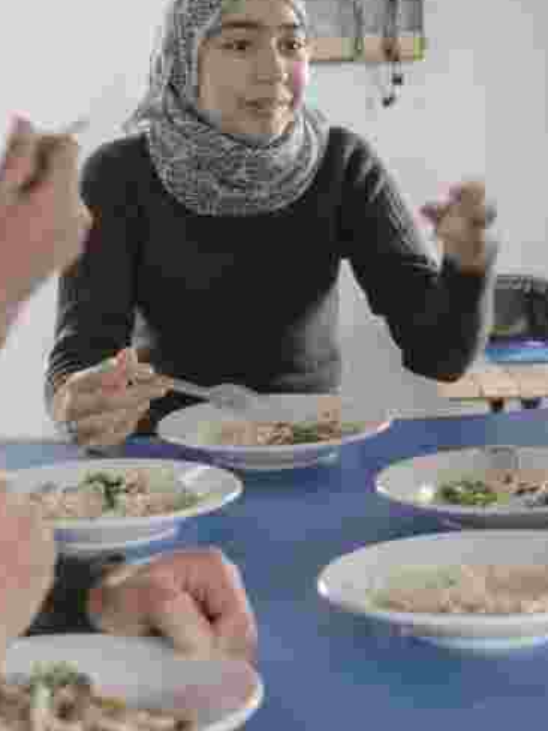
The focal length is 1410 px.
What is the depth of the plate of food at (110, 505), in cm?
166.2
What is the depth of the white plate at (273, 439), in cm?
198.0
